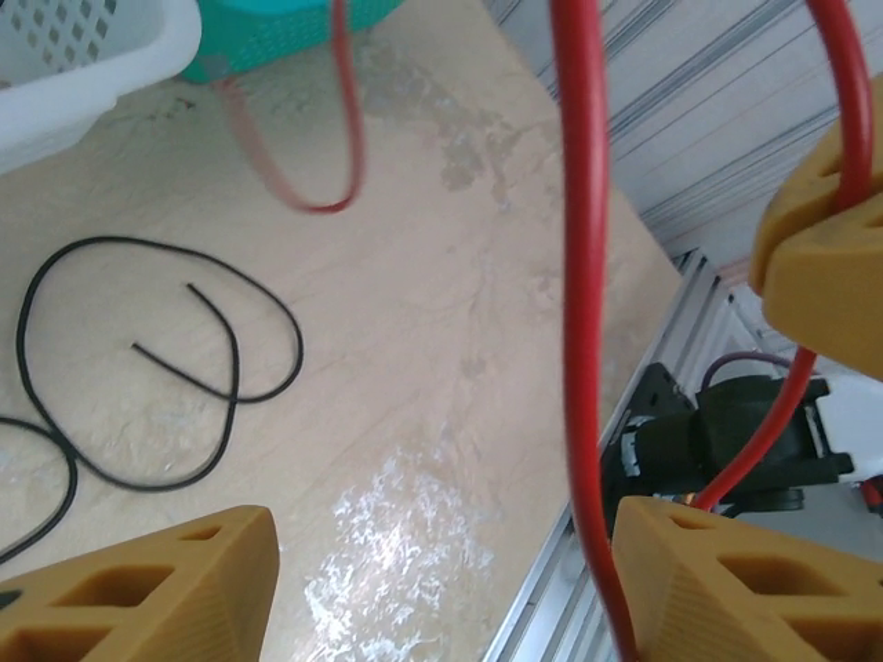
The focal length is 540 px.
Prompt: left/right + up/down from the gripper axis to the teal basket near (246, 33)
[centimetres]
Response: 10 centimeters left, 9 centimeters up

Prompt: Should you shift left or right to be lined up with the white basket near (72, 54)?
Response: left

Prompt: Is the gripper going to be short of the white basket near (72, 54) even after moving 10 centimeters in the direction it points? (Y/N)
Response: Y

Prompt: Relative to the claw's center line in the wrist camera, how far up or down is the white basket near (72, 54), in centimetres?
Response: 8 centimeters up

